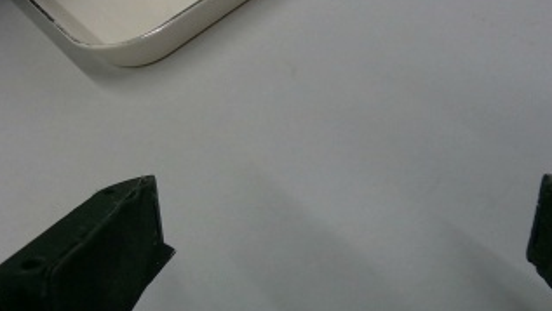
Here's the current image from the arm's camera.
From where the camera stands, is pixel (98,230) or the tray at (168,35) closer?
pixel (98,230)

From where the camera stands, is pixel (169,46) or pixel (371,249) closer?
pixel (371,249)

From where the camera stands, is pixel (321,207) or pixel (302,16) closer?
pixel (321,207)

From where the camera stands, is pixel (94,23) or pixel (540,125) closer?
pixel (540,125)

